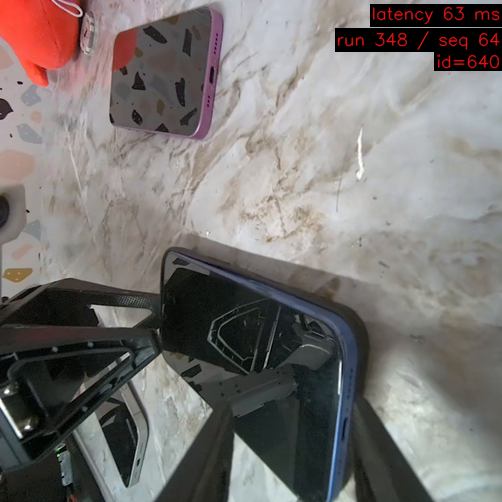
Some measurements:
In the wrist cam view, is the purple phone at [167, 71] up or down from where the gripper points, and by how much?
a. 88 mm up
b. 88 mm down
a

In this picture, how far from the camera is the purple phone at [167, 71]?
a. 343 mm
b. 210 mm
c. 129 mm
b

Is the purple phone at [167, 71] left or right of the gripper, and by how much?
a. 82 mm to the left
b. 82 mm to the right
a

